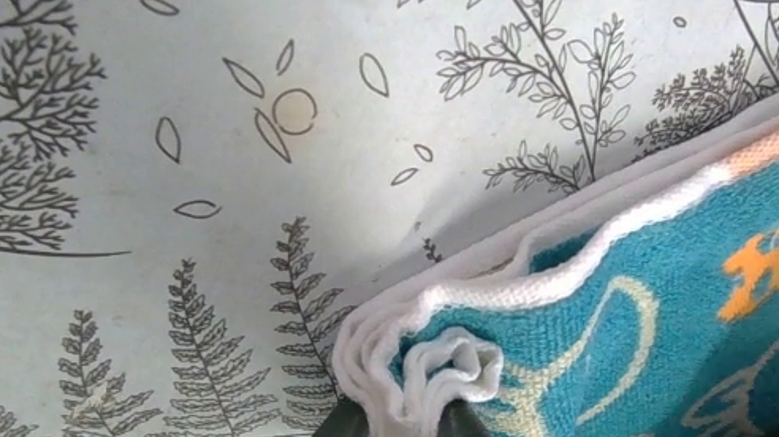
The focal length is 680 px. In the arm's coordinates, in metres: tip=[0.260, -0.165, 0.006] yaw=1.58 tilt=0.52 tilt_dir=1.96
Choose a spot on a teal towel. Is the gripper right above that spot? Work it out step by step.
Teal towel: pixel (724, 287)
Going straight down, the gripper lands at: (393, 382)
Offset right in the picture ≈ 0.084 m
Offset up in the picture ≈ 0.007 m
Picture right, in the arm's axes = (cos(yaw), sin(yaw)) = (cos(1.58), sin(1.58)) = (-0.009, 1.000)
Picture up, in the arm's axes = (-sin(yaw), cos(yaw)) = (-1.000, -0.009)
Move = offset right × picture right + offset up × picture up = 0.084 × (-0.009, 1.000) + 0.007 × (-1.000, -0.009) = (-0.008, 0.084) m
Target = tip + move = (0.260, -0.165) + (-0.008, 0.084) = (0.252, -0.081) m
Distance to move = √((-0.008)² + 0.084²) = 0.084 m
Lined up (within 0.02 m)? 0.084 ≥ 0.02, so no
